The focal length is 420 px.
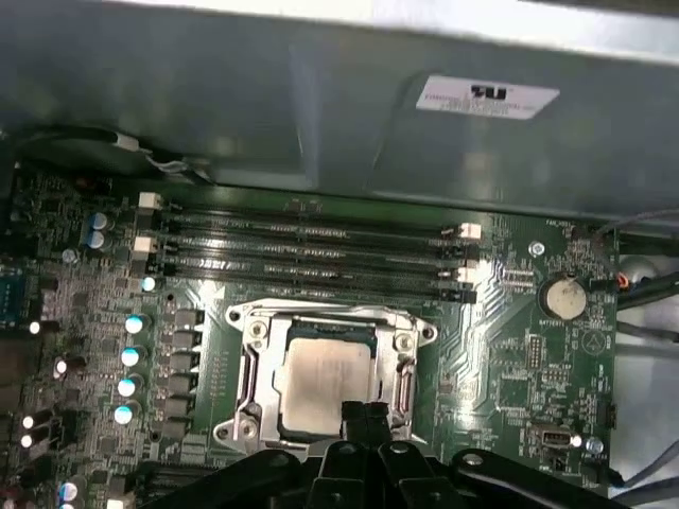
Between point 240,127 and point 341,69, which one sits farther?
point 240,127

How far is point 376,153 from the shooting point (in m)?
0.149

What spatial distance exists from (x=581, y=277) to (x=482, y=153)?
114 millimetres

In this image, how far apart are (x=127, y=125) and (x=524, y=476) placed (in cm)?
16.5

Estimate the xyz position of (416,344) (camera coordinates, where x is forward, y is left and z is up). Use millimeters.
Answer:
(201, -38, -41)

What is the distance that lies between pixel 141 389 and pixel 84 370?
1.14 inches

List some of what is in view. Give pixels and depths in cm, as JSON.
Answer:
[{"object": "grey case wall", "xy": [266, 95], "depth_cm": 11.5}, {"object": "white sticker", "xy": [487, 98], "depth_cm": 10.1}, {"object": "green circuit board", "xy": [509, 317], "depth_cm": 20.8}]

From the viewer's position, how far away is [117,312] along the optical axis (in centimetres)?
20.1

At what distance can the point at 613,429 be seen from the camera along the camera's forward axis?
21.9 centimetres

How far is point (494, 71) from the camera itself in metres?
0.089

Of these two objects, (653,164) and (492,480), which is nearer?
(492,480)

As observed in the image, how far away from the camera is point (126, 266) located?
0.203 meters

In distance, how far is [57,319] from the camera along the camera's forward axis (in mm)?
199

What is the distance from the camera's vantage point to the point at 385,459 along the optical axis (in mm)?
109

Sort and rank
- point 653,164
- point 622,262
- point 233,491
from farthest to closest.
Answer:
point 622,262 → point 653,164 → point 233,491

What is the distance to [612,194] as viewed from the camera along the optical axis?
0.172 metres

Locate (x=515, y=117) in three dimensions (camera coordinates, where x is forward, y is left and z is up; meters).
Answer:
(0.110, -0.047, 0.037)

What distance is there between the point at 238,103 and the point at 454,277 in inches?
4.88
